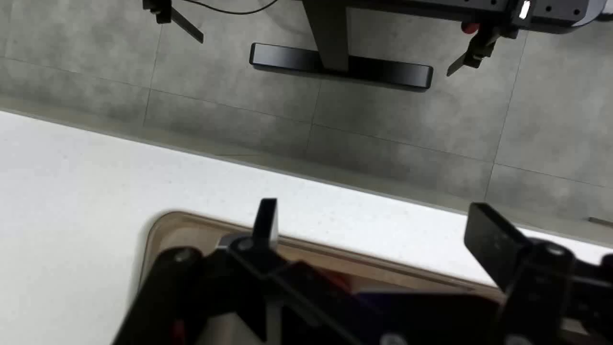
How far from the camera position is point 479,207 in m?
0.150

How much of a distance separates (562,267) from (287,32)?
1254 mm

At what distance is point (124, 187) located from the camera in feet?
1.141

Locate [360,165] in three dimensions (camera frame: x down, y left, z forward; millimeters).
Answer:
(-32, -181, 1229)

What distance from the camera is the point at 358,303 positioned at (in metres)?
0.081

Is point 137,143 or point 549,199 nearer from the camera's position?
point 137,143

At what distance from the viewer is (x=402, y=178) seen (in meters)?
1.214

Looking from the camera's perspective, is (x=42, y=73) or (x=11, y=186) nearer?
(x=11, y=186)

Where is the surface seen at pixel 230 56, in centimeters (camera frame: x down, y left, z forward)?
(-42.4, 28.3, 126.5)

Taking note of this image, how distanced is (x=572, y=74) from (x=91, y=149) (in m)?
1.358

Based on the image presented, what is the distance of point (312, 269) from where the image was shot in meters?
0.097

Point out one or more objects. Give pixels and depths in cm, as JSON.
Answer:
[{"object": "floor", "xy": [230, 86], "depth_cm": 127.0}]

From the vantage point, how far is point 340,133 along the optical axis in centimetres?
123.2

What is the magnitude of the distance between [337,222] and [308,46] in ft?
3.384

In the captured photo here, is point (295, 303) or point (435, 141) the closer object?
point (295, 303)

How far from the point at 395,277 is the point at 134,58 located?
1328 millimetres

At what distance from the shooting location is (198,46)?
1.277 meters

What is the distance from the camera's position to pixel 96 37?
4.353 feet
